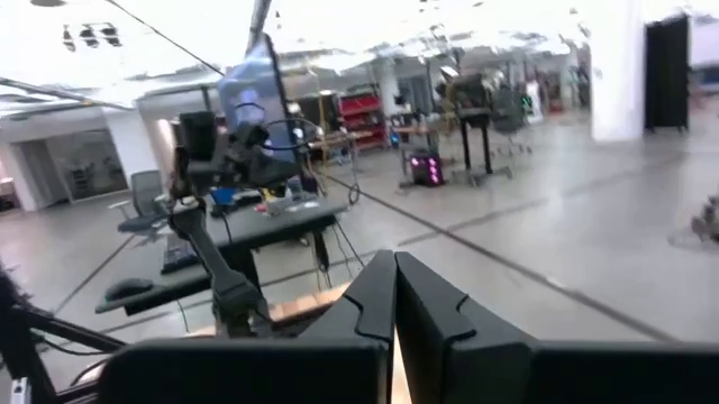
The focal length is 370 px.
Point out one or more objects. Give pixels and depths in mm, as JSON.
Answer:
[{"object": "office chair", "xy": [142, 193], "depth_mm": 4100}]

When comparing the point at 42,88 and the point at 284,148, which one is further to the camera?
the point at 42,88

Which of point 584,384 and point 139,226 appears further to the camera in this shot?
point 139,226

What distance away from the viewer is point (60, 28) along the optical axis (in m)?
4.028

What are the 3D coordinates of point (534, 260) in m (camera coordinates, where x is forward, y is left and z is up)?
(2.744, -1.317, -0.434)

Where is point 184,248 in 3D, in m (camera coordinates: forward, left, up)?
(1.266, 0.608, -0.157)

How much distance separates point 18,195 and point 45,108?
50.59 inches

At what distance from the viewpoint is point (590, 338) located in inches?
73.92

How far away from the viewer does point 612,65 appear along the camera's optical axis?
204.65 inches

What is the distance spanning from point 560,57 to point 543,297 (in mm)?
5036

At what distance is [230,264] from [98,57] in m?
4.557

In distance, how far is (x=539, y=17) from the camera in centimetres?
558.8

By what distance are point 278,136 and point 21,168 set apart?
5.708m

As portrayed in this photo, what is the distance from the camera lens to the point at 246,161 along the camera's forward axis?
61.1 cm

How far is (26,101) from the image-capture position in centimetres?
459.8

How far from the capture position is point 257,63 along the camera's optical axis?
1.046m

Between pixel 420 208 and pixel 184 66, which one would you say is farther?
pixel 184 66

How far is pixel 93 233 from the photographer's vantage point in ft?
15.685
